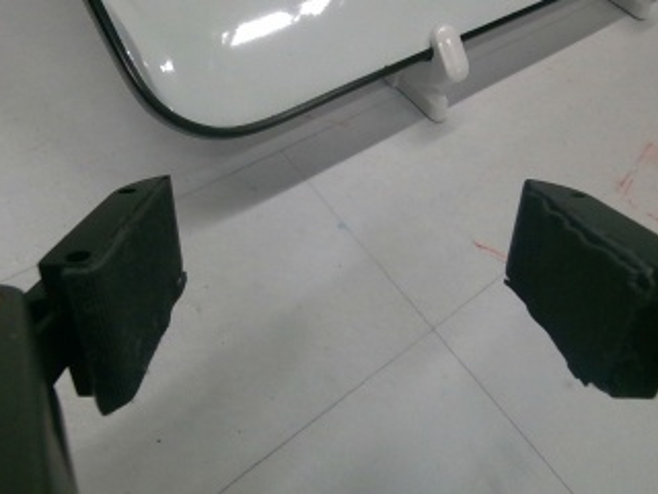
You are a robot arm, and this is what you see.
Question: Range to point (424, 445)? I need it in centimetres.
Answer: 13.5 centimetres

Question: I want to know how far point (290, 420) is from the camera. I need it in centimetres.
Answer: 13.3 centimetres

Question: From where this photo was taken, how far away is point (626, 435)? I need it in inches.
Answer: 5.7 inches

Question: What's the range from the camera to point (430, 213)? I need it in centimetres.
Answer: 17.7 centimetres

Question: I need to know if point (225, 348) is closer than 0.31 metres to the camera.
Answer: yep

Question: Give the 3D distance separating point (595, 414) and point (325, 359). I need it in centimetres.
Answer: 9.0 centimetres

